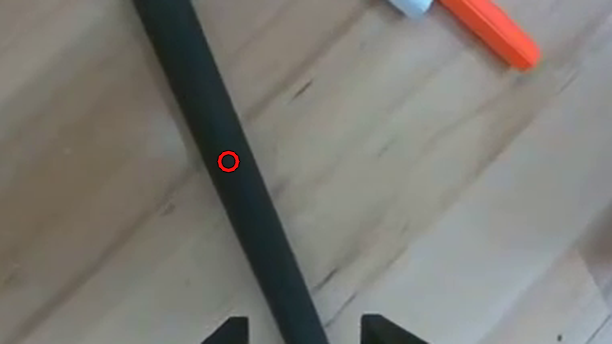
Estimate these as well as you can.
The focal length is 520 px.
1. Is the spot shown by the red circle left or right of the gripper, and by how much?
16 mm to the left
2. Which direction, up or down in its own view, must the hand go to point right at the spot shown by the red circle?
up
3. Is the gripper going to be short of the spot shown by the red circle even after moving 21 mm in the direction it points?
no
